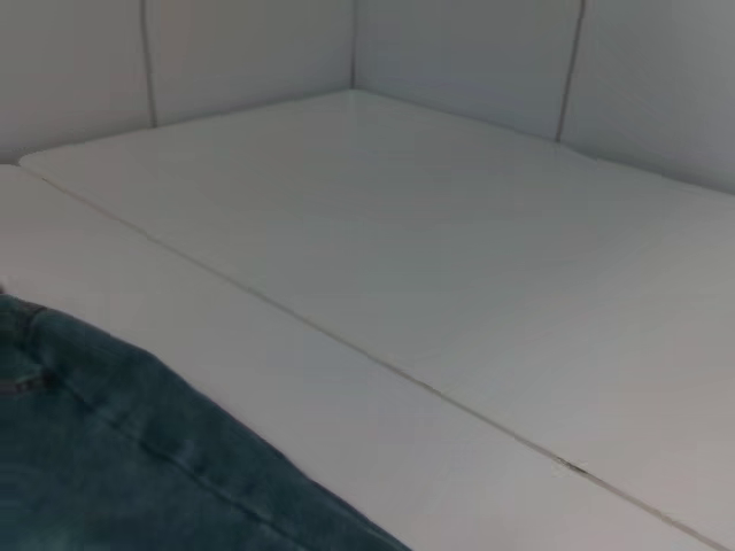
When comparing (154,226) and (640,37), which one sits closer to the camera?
(154,226)

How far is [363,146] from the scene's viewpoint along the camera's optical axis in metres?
0.95

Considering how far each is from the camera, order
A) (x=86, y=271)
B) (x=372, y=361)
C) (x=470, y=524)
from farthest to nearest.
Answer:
(x=86, y=271), (x=372, y=361), (x=470, y=524)

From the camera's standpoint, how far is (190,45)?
0.94m

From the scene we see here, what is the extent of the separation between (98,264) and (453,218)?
1.159 ft

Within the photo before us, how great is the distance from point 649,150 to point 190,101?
63.0cm

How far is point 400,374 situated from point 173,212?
0.34 metres

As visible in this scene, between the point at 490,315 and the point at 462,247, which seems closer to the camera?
the point at 490,315

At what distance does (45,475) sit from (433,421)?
0.22 meters

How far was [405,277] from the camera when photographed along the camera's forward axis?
613 millimetres

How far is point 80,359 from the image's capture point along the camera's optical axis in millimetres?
443

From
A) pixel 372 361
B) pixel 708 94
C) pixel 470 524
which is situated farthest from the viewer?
pixel 708 94

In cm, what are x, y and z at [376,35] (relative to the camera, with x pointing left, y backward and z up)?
(-0.2, -115.1, 40.0)

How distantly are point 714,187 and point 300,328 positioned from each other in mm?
616

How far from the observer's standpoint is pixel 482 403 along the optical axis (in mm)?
458

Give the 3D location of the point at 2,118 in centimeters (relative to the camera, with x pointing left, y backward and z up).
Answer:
(42.3, -79.7, 18.0)

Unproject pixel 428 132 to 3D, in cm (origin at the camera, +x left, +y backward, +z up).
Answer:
(-8.0, -102.9, 21.5)

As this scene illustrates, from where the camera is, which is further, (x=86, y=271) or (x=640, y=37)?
(x=640, y=37)

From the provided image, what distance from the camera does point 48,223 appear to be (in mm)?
666

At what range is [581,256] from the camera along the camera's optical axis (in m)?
0.67

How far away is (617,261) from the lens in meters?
0.67

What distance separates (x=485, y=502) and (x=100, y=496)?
8.01 inches

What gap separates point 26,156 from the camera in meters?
0.82
